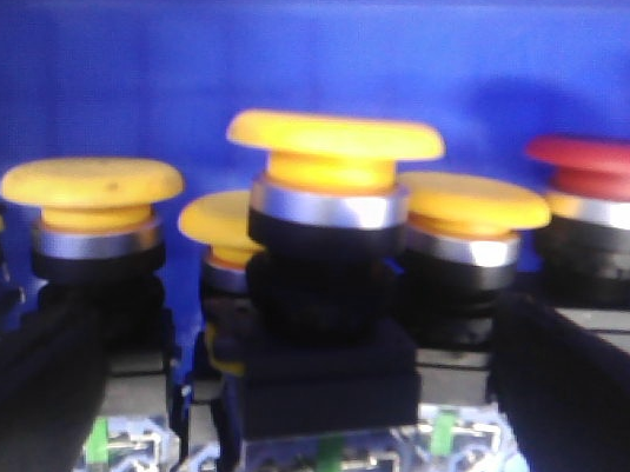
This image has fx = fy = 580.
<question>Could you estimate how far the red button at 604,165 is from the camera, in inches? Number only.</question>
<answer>5.0</answer>
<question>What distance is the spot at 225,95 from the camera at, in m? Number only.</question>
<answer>0.148</answer>
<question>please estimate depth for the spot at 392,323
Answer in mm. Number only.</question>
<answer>106</answer>
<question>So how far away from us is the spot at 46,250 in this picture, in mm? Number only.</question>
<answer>115</answer>
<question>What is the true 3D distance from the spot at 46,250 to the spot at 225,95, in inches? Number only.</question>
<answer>2.4</answer>
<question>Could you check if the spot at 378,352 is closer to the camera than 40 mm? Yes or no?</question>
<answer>No</answer>
